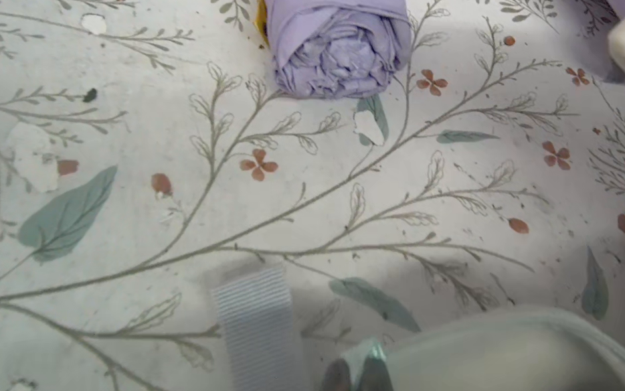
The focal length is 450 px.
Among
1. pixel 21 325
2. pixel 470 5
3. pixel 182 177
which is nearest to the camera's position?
pixel 21 325

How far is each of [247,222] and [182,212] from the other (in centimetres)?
2.0

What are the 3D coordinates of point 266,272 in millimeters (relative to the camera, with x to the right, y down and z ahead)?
(-13, 21, 145)

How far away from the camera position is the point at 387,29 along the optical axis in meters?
0.153

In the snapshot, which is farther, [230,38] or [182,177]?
[230,38]

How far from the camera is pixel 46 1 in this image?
0.180m

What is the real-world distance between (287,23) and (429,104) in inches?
2.77

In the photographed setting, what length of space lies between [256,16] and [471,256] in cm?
12.6

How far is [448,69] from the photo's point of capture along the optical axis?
0.190 metres

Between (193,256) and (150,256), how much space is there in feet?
0.039

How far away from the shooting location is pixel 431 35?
0.198 metres

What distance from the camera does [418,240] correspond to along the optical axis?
0.507 feet

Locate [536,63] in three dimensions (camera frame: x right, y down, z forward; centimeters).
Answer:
(10.8, -6.0, 19.9)

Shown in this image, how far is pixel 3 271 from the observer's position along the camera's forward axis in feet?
0.456

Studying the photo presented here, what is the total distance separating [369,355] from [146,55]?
0.134 metres

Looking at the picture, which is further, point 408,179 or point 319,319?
point 408,179

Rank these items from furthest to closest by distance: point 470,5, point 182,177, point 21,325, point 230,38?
point 470,5 > point 230,38 > point 182,177 > point 21,325

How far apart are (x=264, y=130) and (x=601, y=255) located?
0.433ft

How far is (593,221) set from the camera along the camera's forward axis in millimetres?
165

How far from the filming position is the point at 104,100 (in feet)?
0.542

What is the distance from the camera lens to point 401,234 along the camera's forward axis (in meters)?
0.155

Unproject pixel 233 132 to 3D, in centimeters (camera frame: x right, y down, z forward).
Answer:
(-2.8, -2.2, 16.5)

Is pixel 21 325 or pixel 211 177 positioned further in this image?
pixel 211 177
